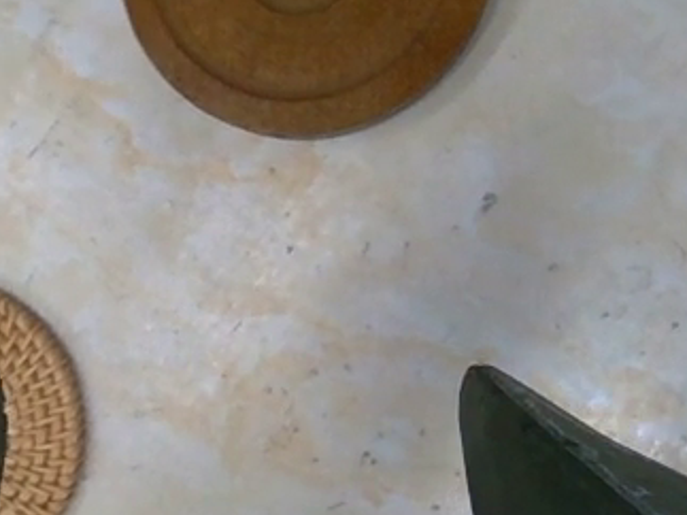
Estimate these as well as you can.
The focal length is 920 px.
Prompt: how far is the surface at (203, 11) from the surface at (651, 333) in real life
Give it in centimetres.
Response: Straight line: 15.7 cm.

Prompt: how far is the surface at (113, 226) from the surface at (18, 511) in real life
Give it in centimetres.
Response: Straight line: 9.8 cm.

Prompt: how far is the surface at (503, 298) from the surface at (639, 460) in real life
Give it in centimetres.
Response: Straight line: 16.1 cm.

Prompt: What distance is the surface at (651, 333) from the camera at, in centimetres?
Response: Roughly 26.2 cm.

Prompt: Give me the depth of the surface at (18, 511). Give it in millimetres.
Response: Close to 290 mm.

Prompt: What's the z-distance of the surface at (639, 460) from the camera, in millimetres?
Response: Roughly 108 mm.

